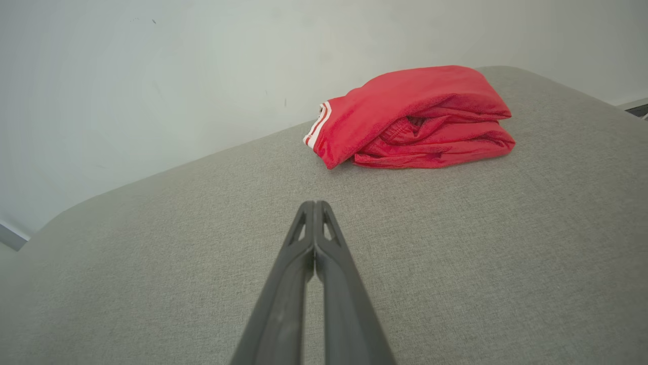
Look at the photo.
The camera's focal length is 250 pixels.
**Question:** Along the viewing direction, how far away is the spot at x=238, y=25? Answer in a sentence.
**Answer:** The camera is 48.6cm from the spot at x=238, y=25.

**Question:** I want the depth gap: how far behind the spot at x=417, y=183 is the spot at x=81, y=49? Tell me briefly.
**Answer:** About 24.7cm.

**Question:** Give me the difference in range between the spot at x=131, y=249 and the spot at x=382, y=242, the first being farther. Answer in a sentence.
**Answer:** It's 9.5cm deeper.

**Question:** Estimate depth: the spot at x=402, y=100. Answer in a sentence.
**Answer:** It's about 25.8cm away.

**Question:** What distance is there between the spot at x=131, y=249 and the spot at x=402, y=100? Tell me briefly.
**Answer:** Around 36.8cm, point to point.

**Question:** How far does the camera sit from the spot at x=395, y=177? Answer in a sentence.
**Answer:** The depth is 25.9cm.

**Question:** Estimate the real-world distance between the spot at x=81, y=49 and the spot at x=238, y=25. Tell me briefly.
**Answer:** Somewhere around 33.8cm.

